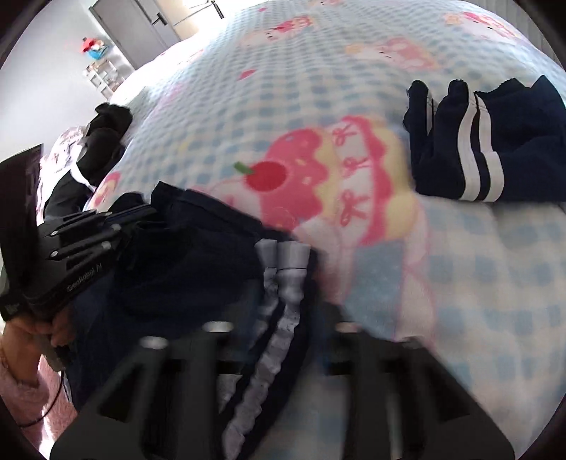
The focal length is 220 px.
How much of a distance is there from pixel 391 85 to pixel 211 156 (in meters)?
0.204

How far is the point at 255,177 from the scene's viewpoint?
0.538 ft

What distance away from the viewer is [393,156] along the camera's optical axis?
0.432ft

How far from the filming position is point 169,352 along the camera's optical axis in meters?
0.062

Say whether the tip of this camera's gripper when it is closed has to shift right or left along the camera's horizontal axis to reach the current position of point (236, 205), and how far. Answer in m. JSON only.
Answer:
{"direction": "left", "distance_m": 0.034}

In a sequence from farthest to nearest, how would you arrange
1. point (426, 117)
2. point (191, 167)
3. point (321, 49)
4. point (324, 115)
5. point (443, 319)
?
1. point (321, 49)
2. point (191, 167)
3. point (324, 115)
4. point (426, 117)
5. point (443, 319)

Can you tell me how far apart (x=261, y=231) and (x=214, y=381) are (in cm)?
9.5

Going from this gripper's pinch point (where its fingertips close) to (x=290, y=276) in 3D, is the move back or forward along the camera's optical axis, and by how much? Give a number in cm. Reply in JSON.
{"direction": "back", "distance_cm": 2.0}

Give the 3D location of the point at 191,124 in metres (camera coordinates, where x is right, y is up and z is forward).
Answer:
(-0.126, 0.147, 0.256)

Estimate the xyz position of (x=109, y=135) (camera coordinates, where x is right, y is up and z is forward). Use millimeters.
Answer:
(-359, 198, 313)

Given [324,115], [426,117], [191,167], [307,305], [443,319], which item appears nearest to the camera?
[443,319]

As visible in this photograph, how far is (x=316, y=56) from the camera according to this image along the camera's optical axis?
9.76 inches

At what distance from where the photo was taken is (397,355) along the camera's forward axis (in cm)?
6.2

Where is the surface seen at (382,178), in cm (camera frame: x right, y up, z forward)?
(6.4, 3.3, 12.6)

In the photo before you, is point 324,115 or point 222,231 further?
point 324,115

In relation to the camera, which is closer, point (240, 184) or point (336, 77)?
point (240, 184)

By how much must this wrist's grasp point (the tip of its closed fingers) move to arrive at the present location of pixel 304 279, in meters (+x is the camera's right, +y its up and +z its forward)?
(0.010, 0.012, -0.021)

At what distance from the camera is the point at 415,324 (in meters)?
0.076

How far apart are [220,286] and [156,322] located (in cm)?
6.0

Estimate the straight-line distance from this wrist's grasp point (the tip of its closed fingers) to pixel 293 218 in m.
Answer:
0.046

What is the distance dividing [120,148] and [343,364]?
492mm

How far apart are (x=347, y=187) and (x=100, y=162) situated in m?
0.451

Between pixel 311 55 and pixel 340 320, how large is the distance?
1.164 feet

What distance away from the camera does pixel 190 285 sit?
128 millimetres

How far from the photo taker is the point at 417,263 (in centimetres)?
9.0

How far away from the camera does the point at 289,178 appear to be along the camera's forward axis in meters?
0.154

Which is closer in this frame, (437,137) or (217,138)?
(437,137)
